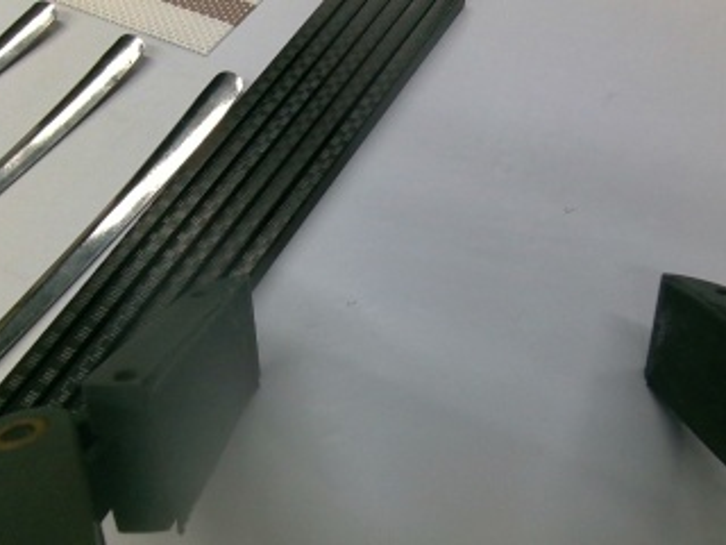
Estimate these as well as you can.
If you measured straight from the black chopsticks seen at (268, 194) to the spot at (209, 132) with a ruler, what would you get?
About 0.026 meters
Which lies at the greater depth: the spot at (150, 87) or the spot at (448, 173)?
The spot at (150, 87)
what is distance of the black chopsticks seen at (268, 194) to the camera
About 0.120 meters
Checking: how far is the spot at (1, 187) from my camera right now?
About 0.134 meters
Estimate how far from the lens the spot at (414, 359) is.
About 0.102 meters
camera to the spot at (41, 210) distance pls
About 0.130 meters
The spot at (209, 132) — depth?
About 0.130 meters
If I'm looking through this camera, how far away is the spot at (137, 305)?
About 0.110 meters
